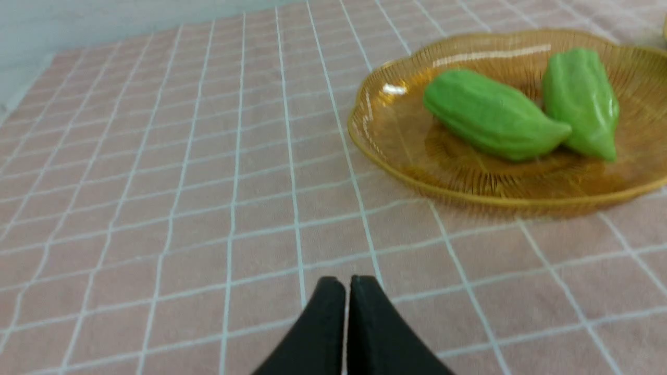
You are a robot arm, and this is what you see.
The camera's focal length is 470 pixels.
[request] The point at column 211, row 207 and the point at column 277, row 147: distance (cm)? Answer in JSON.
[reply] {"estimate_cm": 8.5}
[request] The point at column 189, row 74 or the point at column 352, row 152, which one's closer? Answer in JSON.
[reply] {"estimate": "point at column 352, row 152"}
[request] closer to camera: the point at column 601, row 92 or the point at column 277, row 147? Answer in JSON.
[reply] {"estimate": "point at column 601, row 92"}
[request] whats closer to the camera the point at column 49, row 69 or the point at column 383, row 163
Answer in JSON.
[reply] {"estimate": "point at column 383, row 163"}
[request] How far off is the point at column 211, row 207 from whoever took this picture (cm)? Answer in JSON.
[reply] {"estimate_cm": 36.8}
